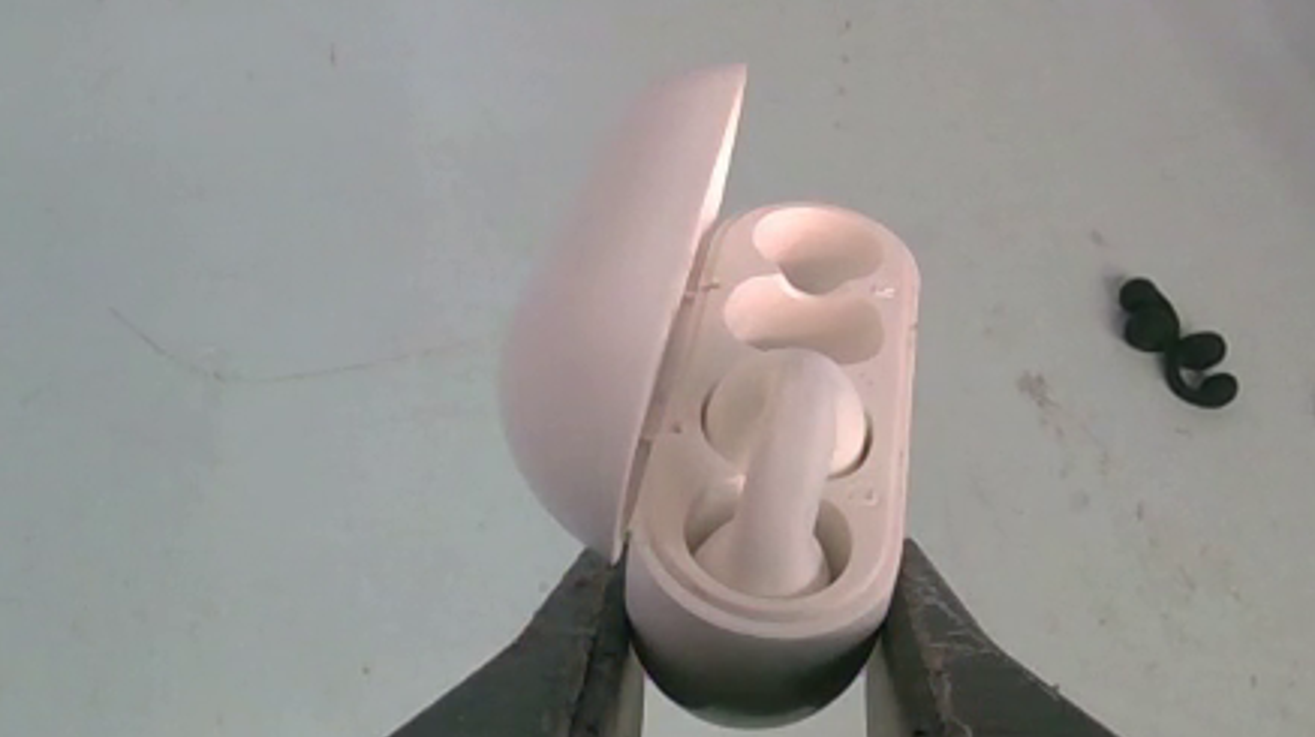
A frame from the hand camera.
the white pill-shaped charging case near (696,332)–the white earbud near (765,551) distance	3 centimeters.
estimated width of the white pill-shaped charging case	4 centimeters.
